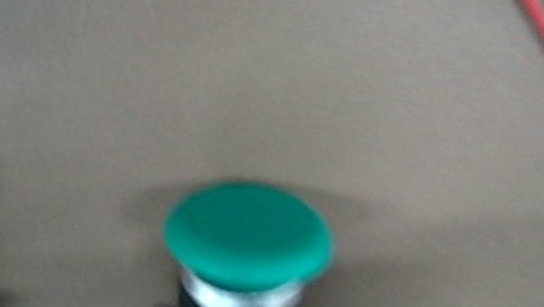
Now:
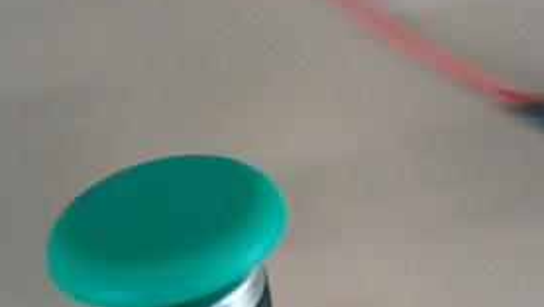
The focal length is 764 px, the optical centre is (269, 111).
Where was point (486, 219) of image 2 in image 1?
out of view
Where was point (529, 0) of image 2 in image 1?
out of view
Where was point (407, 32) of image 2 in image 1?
out of view
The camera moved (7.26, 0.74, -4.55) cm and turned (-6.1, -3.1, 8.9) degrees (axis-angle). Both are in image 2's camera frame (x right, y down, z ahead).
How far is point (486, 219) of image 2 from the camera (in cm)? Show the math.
In image 1: out of view, so can't triangulate
Depth ~ 26.1 cm
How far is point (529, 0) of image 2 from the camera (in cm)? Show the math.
In image 1: out of view, so can't triangulate
Depth ~ 23.0 cm
